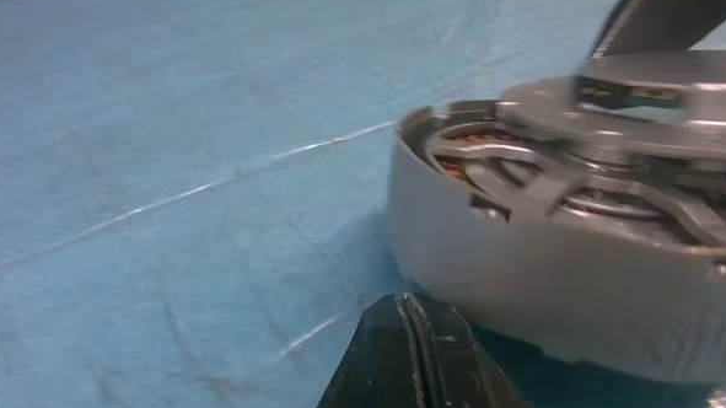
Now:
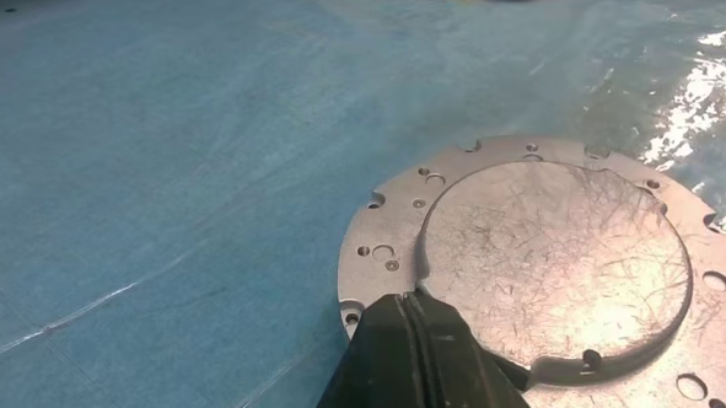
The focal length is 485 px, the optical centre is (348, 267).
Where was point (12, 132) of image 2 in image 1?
[279, 20]
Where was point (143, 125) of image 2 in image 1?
[384, 22]
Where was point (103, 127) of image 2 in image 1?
[351, 21]
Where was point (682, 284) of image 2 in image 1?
out of view
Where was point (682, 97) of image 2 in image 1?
out of view
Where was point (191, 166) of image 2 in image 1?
[430, 52]
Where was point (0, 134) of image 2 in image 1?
[269, 21]
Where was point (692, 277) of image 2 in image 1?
out of view
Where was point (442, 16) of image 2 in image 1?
out of view
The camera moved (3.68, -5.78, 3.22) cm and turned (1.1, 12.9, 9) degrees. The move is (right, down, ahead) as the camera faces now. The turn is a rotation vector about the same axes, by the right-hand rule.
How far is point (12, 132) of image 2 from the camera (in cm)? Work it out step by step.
Same point in image 1: (279, 20)
Lens distortion: small
Corrected for the turn = (279, 20) rotated by (-1.1, -12.9, -9) degrees = (123, 38)
Disparity in x = 123 - 12 = 111 px
Pixels from centre = 123 - 348 = -225 px
Depth = (focal length * move right - pixels from centre * move ahead) / disparity = (485 * 3.68 - (-225) * 3.22) / 111 = (1784.8 - (-724.5)) / 111 = 2509.3 / 111 = 22.6 cm
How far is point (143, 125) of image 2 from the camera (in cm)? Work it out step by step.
Same point in image 1: (384, 22)
Lens distortion: small
Corrected for the turn = (384, 22) rotated by (-1.1, -12.9, -9) degrees = (236, 35)
Disparity in x = 236 - 143 = 93 px
Pixels from centre = 236 - 348 = -112 px
Depth = (focal length * move right - pixels from centre * move ahead) / disparity = (485 * 3.68 - (-112) * 3.22) / 93 = (1784.8 - (-360.64)) / 93 = 2145.44 / 93 = 23.1 cm
